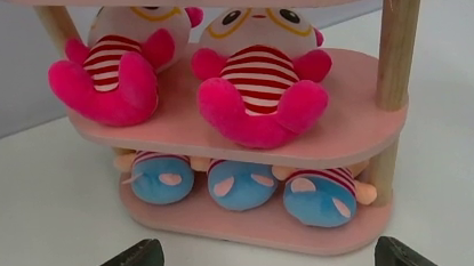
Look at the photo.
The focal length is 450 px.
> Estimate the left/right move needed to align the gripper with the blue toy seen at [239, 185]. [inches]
Approximately 1.4 inches to the left.
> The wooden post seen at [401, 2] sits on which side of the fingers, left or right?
Going by the photo, right.
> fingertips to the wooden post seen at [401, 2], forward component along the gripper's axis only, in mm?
267 millimeters.
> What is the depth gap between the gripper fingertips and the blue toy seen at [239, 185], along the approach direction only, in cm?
Something like 28.3 centimeters.
